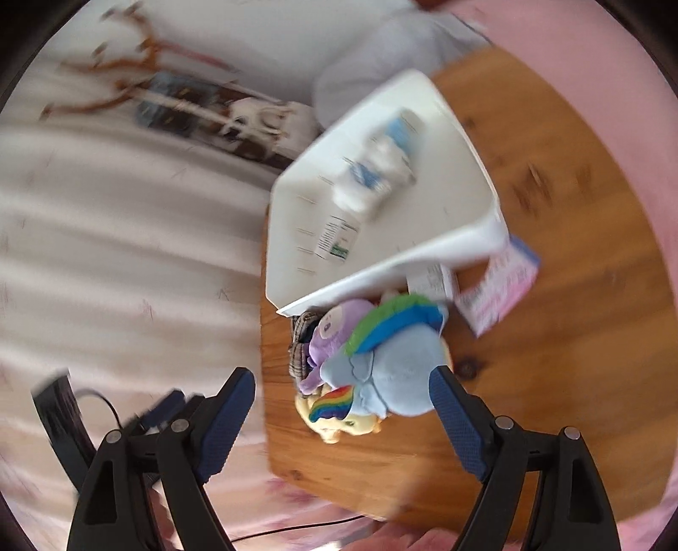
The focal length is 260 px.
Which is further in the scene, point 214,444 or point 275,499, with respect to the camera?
point 275,499

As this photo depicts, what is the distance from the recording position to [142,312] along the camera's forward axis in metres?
0.423

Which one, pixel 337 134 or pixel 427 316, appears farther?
pixel 337 134

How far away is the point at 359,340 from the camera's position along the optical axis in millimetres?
211

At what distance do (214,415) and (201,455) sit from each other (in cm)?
1.7

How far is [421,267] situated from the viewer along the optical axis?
0.752 ft

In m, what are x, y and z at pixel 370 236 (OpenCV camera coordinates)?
(0.038, -0.082, 0.341)

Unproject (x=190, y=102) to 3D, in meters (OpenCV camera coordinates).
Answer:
(-0.436, -0.560, 0.490)

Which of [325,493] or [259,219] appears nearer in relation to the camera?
[325,493]

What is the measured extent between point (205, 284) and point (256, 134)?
487mm

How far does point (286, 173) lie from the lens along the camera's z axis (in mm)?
380

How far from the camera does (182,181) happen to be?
504 millimetres

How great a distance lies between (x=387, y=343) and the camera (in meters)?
0.213

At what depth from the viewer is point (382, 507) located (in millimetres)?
249

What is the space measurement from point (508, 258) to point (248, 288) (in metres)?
0.565

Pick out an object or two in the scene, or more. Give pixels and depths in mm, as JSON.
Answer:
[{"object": "blue rainbow plush", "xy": [398, 373], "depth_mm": 202}]

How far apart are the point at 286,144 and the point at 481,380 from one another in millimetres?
768

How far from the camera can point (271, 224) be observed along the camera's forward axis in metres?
0.387
